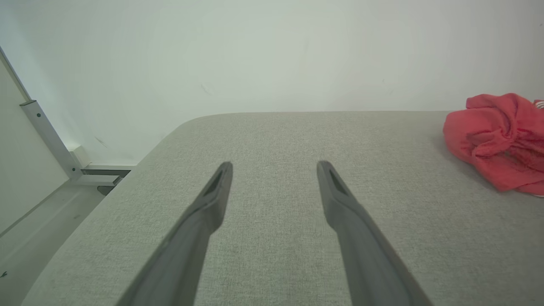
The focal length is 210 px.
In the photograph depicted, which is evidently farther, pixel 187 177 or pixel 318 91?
pixel 318 91

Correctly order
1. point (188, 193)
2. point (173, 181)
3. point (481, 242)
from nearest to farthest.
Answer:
point (481, 242) < point (188, 193) < point (173, 181)

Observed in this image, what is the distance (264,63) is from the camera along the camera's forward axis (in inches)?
24.15

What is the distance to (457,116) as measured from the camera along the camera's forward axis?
0.956 ft

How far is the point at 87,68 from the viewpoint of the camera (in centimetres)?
65.0

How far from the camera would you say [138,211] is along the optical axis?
0.888 ft

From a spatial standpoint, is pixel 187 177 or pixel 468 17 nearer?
pixel 187 177

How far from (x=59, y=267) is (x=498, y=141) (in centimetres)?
53.4

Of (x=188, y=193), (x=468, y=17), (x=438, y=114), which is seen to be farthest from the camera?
(x=468, y=17)

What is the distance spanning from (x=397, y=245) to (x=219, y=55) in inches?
24.93

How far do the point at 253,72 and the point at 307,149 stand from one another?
1.309ft

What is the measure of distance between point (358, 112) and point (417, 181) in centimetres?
24.5

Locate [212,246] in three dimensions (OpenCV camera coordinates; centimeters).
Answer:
(-6.3, 8.9, 22.0)

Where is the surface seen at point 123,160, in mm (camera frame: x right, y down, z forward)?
(-613, -9, 838)

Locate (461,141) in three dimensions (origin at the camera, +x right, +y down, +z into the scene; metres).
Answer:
(0.259, -0.029, 0.275)

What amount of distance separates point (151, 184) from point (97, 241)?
0.324 ft

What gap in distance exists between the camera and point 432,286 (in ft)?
0.585

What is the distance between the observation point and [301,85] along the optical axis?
25.19 inches

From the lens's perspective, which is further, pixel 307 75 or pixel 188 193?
pixel 307 75

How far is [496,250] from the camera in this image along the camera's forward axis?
0.642 ft

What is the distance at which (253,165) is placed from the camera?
31.6 cm

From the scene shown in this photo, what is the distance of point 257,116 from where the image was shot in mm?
493

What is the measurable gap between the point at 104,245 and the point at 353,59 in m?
0.683
